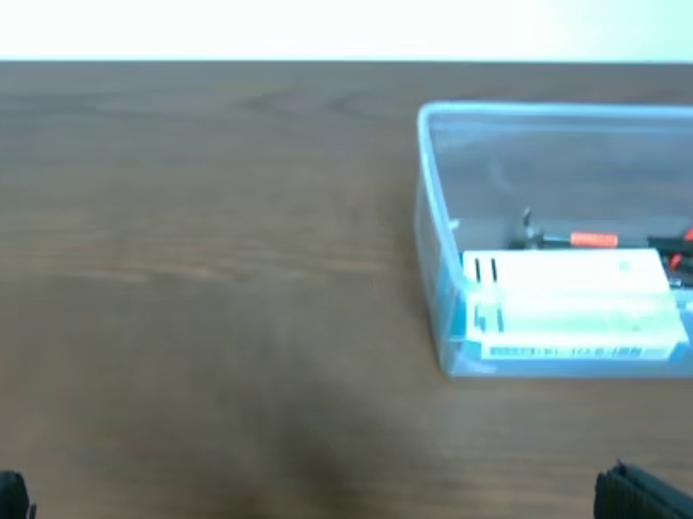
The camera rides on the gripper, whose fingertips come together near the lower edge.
**Along the approach vector, what's the offset from the TCP to the box located at <619, 169>? Tell me briefly.**
About 37.0 cm.

**Left or right of the gripper: the box located at <619, 169>? Tell me briefly.**
Right, I think.

